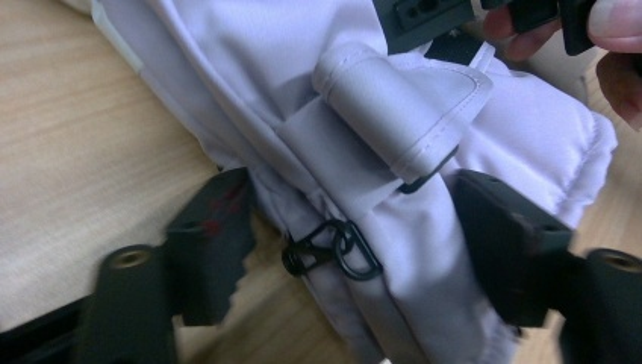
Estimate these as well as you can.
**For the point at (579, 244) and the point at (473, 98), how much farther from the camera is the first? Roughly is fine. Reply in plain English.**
In this image, the point at (579, 244) is behind the point at (473, 98) by roughly 0.07 m.

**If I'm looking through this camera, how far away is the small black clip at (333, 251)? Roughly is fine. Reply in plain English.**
From where the picture was taken, the small black clip at (333, 251) is about 0.08 m away.

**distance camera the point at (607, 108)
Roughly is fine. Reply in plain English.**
Judging by eye, the point at (607, 108) is 0.21 m from the camera.

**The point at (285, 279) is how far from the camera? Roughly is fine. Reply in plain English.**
Along the camera's viewing axis, the point at (285, 279) is 0.10 m out.

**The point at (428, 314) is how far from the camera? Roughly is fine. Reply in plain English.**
The point at (428, 314) appears at a camera distance of 0.08 m.

